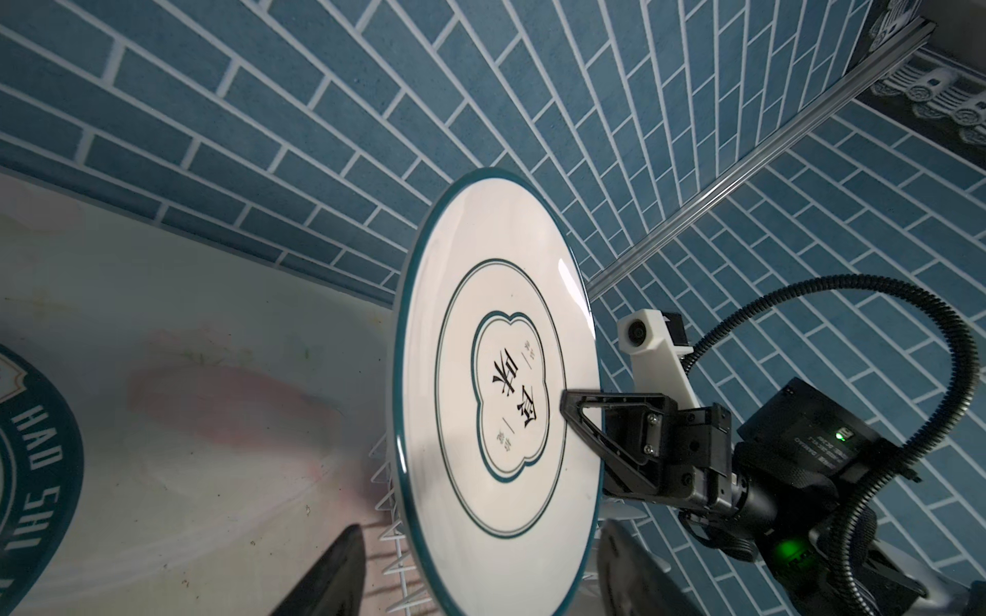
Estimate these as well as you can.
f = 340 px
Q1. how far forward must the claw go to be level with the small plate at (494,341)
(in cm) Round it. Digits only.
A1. 9

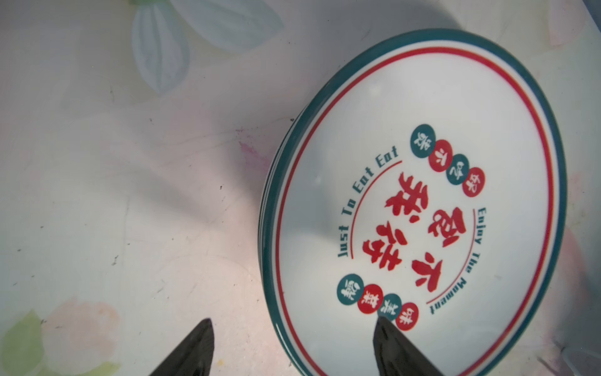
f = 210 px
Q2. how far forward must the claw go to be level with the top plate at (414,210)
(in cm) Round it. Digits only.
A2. 6

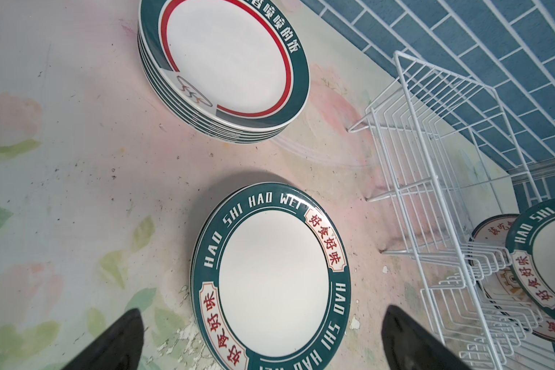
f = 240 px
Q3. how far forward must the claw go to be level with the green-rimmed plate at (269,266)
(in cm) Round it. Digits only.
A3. 14

